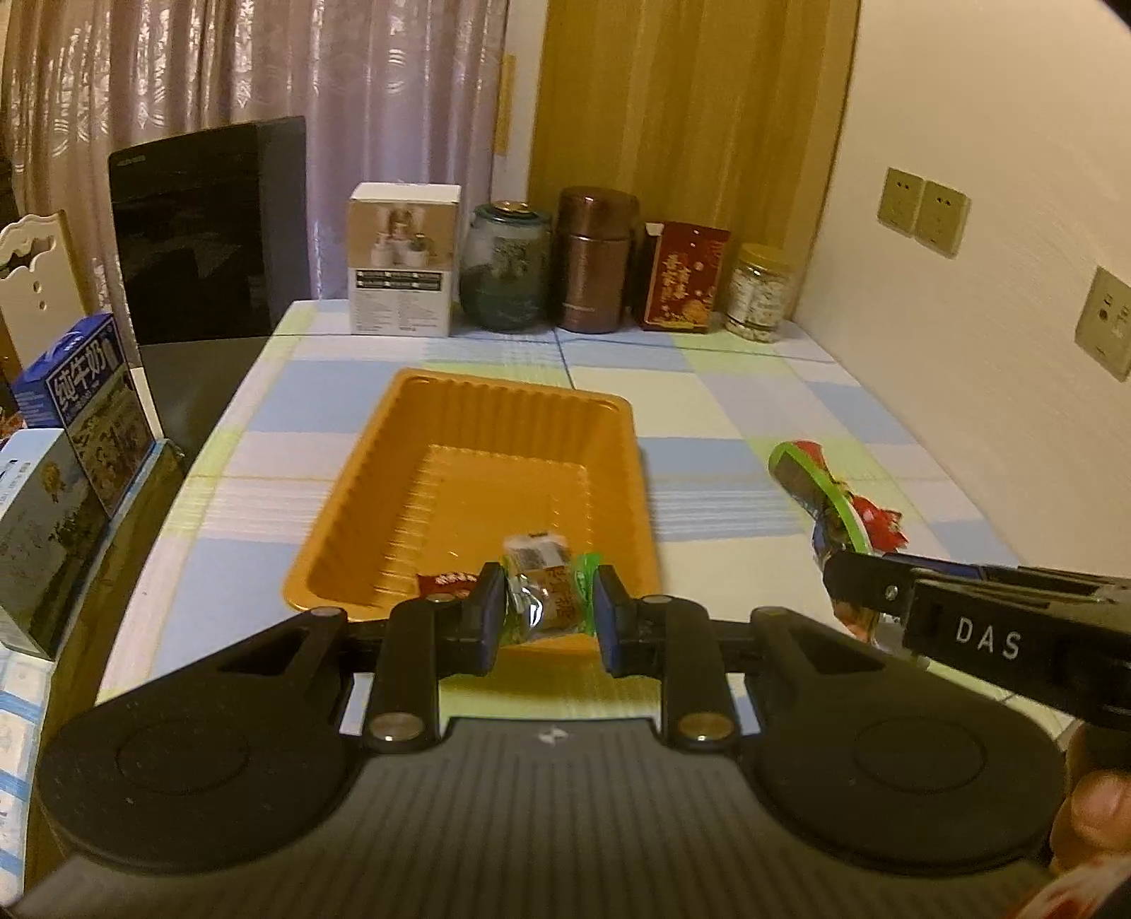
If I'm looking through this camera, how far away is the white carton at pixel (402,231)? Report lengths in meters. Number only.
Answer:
0.574
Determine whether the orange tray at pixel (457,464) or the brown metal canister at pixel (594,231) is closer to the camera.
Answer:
orange tray
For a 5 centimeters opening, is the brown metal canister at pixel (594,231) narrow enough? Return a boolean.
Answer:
False
